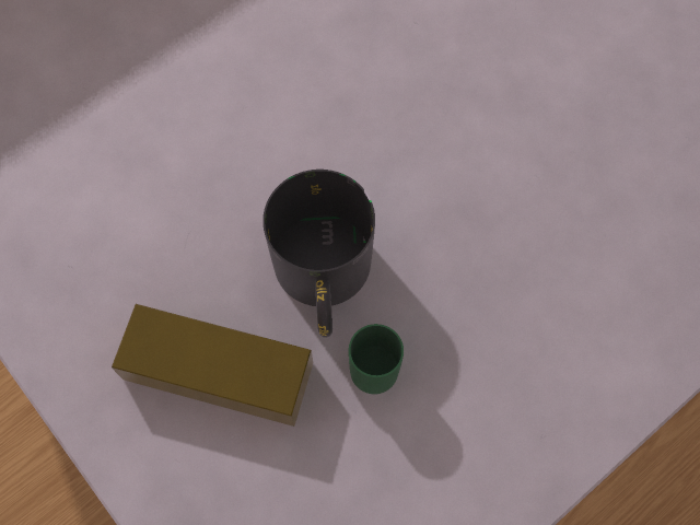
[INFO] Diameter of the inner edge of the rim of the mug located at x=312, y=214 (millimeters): 72
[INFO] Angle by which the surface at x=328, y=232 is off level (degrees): 0
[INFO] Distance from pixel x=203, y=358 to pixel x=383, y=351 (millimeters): 126
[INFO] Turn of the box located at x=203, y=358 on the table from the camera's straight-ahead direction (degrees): 75
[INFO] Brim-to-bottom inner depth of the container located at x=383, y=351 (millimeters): 45
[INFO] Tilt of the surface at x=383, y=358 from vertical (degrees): 90
